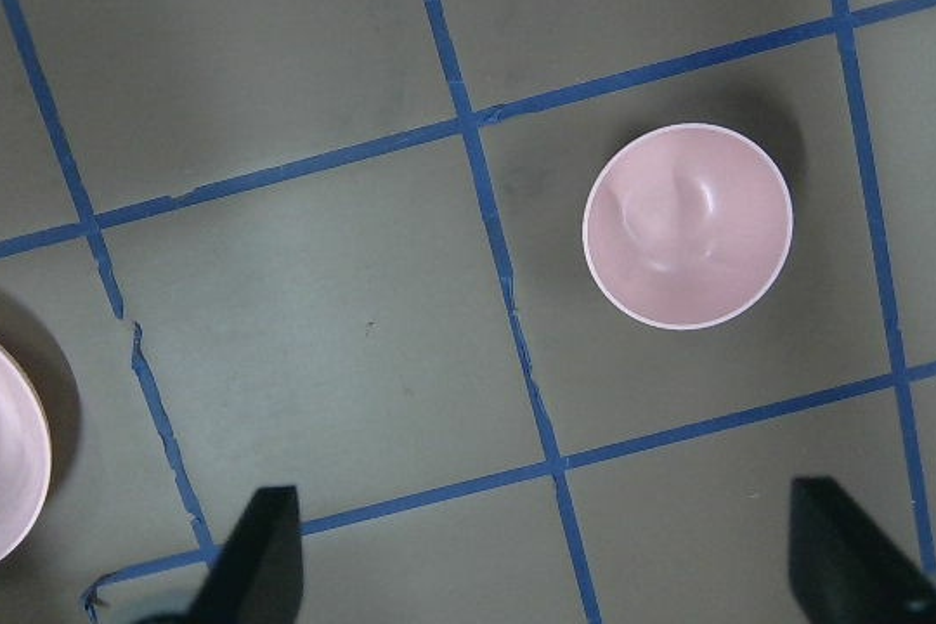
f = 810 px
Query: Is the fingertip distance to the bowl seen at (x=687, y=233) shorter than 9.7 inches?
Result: no
